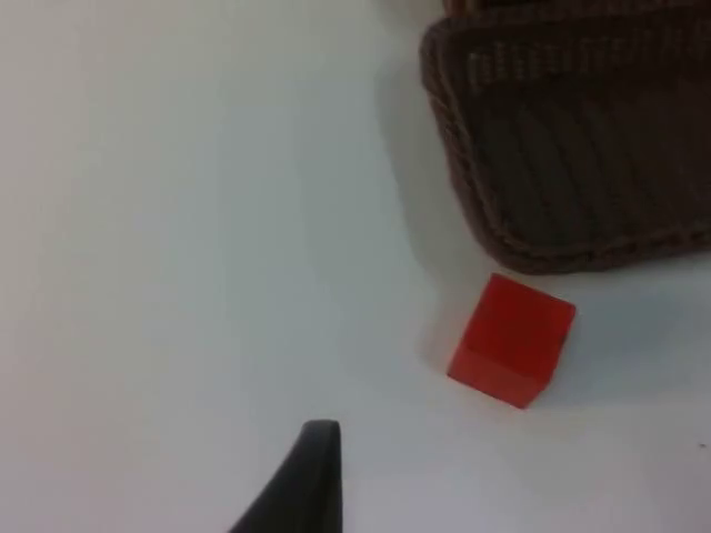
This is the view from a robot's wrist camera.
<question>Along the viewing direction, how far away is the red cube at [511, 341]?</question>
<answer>35.3 centimetres</answer>
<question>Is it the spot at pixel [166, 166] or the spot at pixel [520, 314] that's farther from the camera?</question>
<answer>the spot at pixel [166, 166]</answer>
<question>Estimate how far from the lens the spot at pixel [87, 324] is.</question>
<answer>39.5 centimetres</answer>
